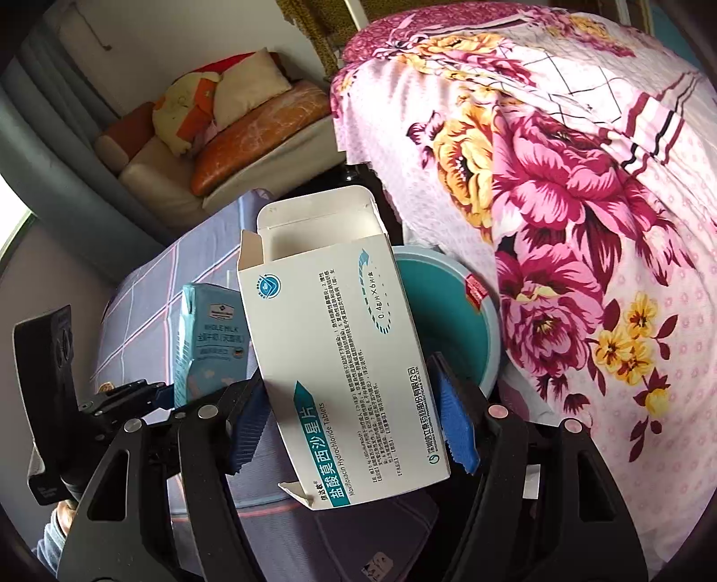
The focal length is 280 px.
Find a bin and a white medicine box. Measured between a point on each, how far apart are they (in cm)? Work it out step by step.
Bin: pixel (452, 317), depth ~ 36.3 cm
White medicine box: pixel (340, 358), depth ~ 9.7 cm
Gap in the image plane ~ 14.2 cm
Depth gap = 36.3 - 9.7 = 26.6 cm
Straight-line distance = sqrt(gap in the image plane**2 + depth gap**2) = sqrt(14.2**2 + 26.6**2) = 30.2 cm
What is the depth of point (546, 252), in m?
0.15
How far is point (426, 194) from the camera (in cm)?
30.1
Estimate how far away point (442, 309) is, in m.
0.37
